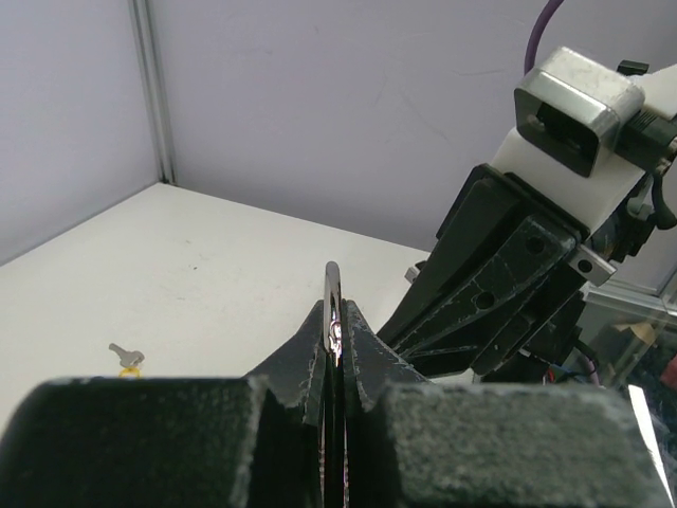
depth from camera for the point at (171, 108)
85 centimetres
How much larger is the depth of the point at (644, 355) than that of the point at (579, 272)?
50 centimetres
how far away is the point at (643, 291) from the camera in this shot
70 centimetres
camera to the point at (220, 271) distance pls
66 centimetres
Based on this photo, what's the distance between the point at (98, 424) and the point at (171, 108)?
94 centimetres
